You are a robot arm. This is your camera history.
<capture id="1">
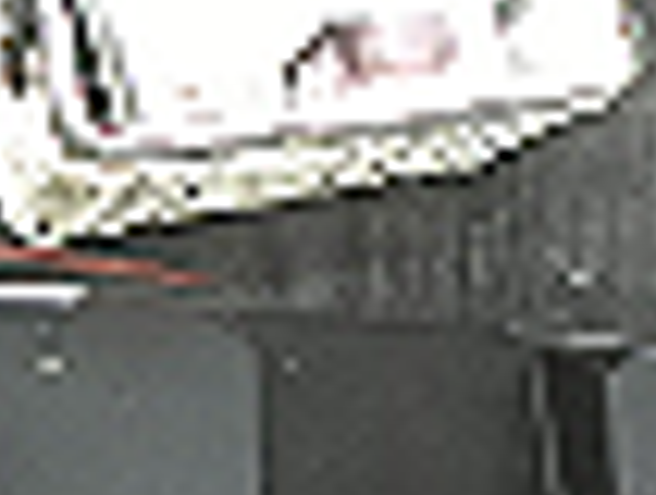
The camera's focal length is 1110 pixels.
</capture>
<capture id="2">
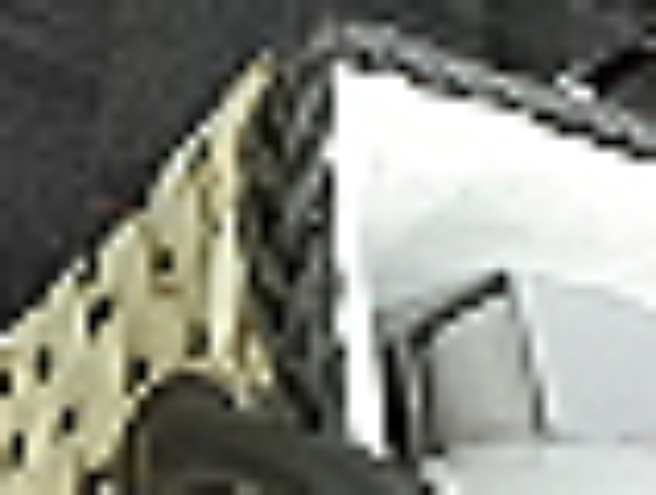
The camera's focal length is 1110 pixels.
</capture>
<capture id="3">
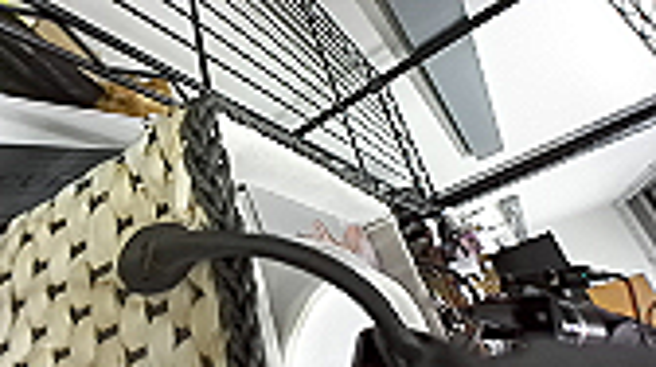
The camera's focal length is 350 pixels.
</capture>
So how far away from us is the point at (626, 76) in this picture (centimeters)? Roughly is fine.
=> Roughly 120 cm.
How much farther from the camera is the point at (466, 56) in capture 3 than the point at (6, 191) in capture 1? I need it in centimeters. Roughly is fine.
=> 15 cm.
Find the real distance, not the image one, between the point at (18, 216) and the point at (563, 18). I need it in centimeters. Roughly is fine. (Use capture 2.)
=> Roughly 70 cm.
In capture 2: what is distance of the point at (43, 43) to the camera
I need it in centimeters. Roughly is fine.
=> Roughly 90 cm.
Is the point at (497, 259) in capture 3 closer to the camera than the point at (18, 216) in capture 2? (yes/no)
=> No.
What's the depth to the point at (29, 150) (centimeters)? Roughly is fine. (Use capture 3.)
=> Roughly 28 cm.
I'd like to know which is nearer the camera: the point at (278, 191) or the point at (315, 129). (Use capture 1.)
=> The point at (315, 129).
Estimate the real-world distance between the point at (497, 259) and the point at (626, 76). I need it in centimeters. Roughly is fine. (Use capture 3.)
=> Roughly 116 cm.
